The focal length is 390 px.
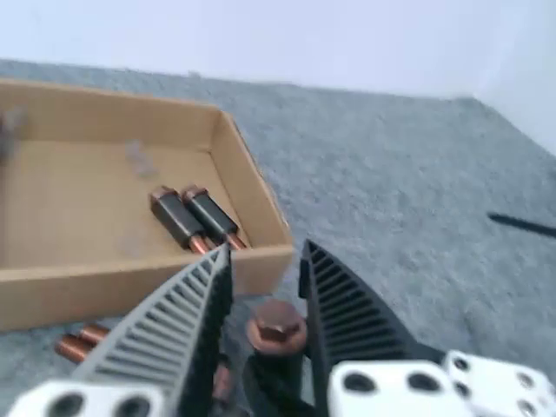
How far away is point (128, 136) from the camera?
0.958 feet

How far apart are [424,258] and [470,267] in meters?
0.04

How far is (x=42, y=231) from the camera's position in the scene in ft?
0.72

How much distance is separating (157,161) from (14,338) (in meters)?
0.15

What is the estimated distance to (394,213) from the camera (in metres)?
0.32

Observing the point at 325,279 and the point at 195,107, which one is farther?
the point at 195,107

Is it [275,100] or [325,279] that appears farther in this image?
[275,100]

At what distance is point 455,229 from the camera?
324 mm

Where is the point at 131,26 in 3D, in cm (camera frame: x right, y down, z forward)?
(-13.4, -16.8, 35.8)

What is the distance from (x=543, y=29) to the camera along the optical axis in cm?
51.1

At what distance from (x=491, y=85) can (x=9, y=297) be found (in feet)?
2.11

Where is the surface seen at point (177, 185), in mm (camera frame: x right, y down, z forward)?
(-72, -18, 278)

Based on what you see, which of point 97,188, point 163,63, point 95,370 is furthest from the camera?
point 163,63

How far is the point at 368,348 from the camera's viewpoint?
0.287 ft

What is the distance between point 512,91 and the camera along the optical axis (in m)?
0.56

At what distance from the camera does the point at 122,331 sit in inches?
3.50

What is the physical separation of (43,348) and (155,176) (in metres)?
0.14

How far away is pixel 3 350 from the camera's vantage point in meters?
0.17

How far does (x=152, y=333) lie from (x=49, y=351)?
11.7cm

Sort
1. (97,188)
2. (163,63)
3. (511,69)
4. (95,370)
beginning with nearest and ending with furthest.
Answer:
1. (95,370)
2. (97,188)
3. (163,63)
4. (511,69)

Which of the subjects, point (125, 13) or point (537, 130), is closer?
point (125, 13)

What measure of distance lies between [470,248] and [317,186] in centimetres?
12.9

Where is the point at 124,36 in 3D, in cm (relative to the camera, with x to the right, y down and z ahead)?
(-14.2, -16.0, 36.2)
